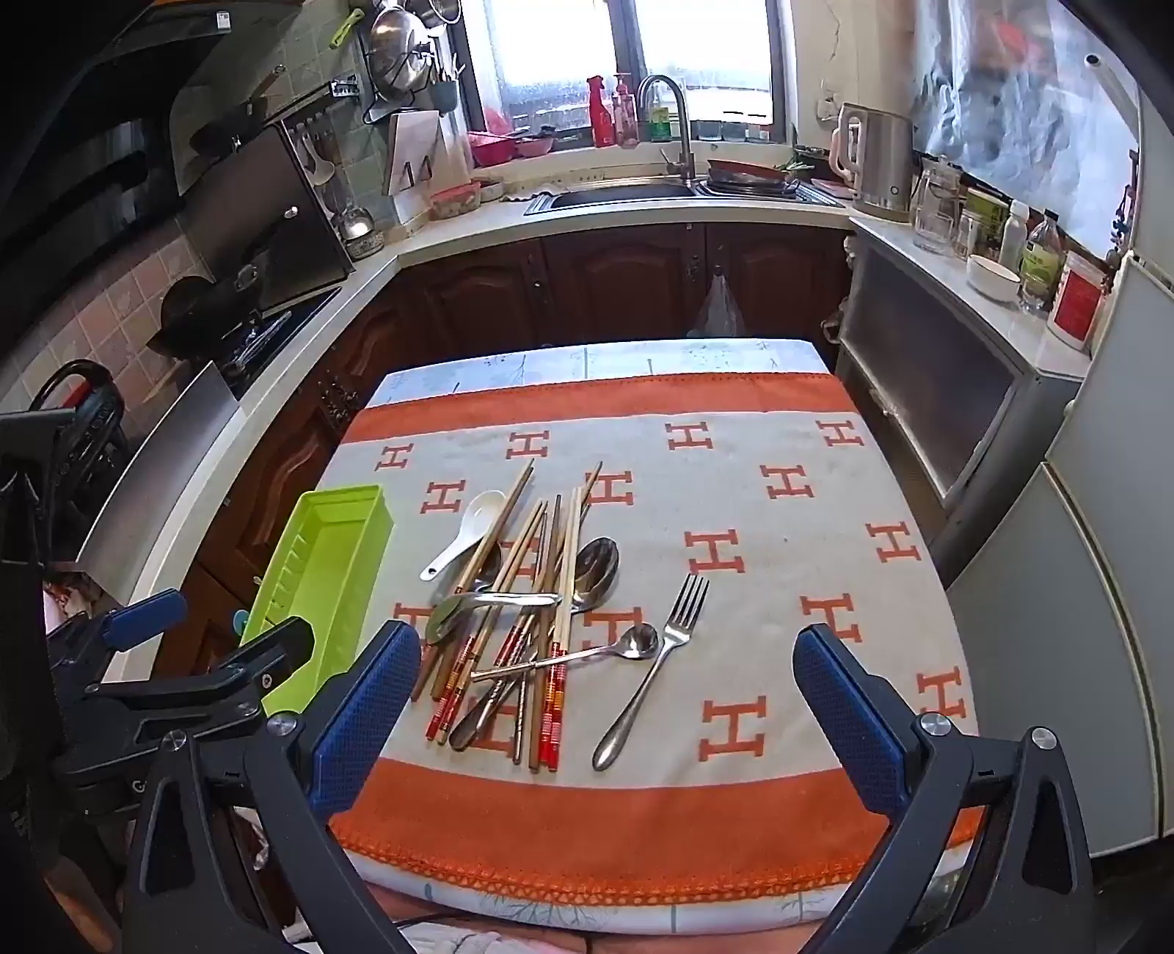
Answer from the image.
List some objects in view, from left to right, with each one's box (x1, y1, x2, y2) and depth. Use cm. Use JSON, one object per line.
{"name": "green plastic tray", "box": [242, 485, 393, 713], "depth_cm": 41.0}
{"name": "wooden chopstick", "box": [411, 460, 533, 702], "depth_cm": 33.2}
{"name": "white ceramic spoon", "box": [420, 490, 506, 582], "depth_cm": 43.1}
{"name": "metal spoon", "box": [425, 591, 561, 645], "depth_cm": 34.2}
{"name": "wooden chopstick", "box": [426, 500, 546, 744], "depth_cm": 29.6}
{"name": "metal spoon", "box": [448, 538, 619, 751], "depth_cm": 36.2}
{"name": "metal spoon", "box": [470, 623, 660, 682], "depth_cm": 32.4}
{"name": "wooden chopstick", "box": [540, 487, 583, 771], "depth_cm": 33.6}
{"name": "silver fork", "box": [592, 574, 708, 771], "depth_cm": 34.1}
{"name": "silver faucet", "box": [636, 74, 696, 186], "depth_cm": 105.4}
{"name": "glass jar", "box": [693, 119, 722, 141], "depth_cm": 108.2}

